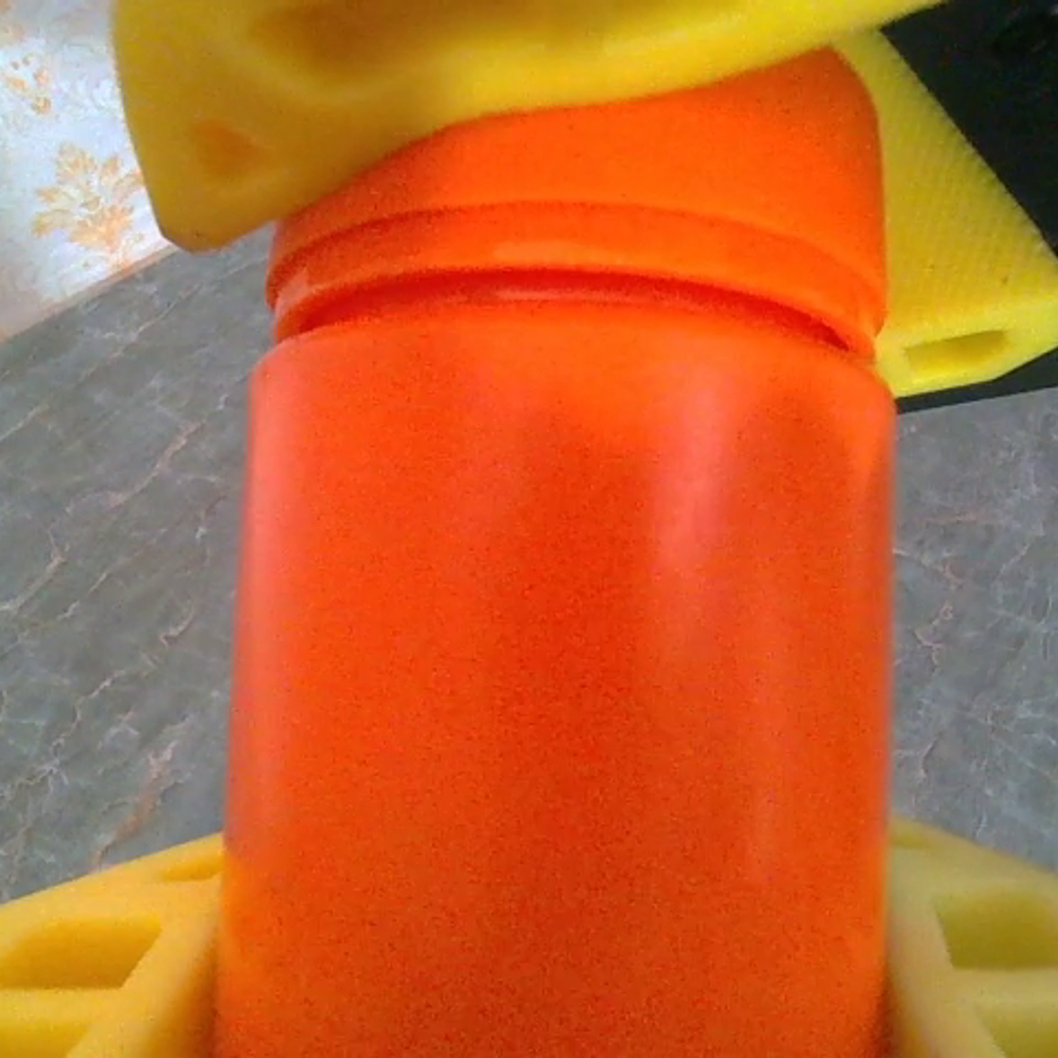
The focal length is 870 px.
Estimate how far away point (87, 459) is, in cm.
36.2
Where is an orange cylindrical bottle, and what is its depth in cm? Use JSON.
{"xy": [563, 684], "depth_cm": 5.4}
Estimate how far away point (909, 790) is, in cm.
26.9
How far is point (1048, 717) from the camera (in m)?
0.282
